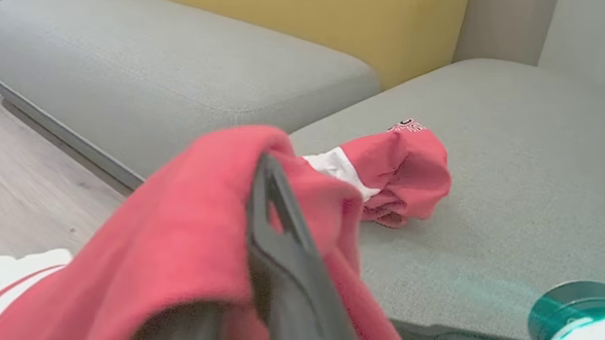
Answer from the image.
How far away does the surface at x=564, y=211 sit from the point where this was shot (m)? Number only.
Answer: 0.66
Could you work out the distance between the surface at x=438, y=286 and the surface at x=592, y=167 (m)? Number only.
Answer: 0.42
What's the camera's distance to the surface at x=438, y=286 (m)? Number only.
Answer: 0.52
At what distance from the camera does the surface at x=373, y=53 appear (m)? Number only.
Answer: 1.31
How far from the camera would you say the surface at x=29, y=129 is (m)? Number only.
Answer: 1.43
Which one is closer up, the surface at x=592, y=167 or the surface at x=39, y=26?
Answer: surface at x=592, y=167
